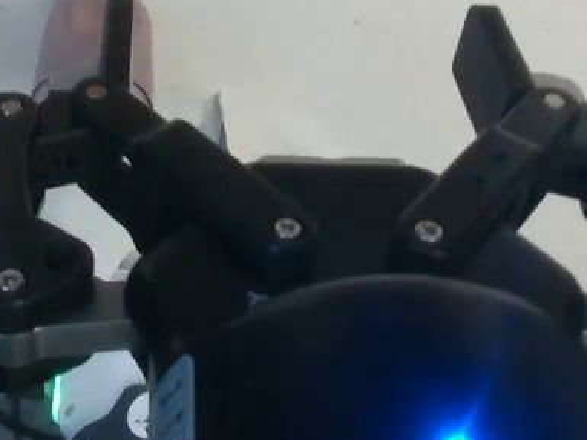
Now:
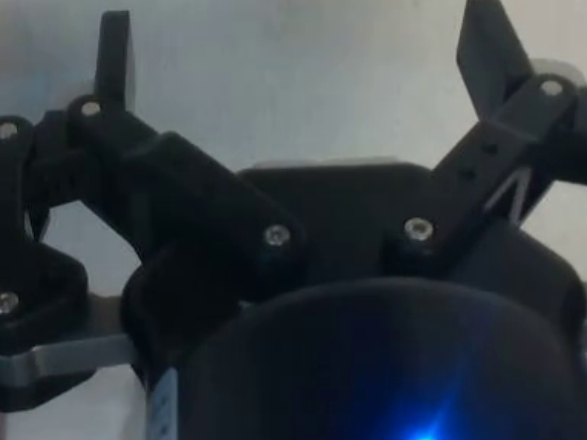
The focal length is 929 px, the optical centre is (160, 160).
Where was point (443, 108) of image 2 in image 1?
out of view
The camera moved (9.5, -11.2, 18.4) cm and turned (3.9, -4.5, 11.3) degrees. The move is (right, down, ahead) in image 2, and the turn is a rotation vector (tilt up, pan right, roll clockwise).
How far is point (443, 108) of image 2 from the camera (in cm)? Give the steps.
In image 1: out of view, so can't triangulate
Depth ~ 35.6 cm
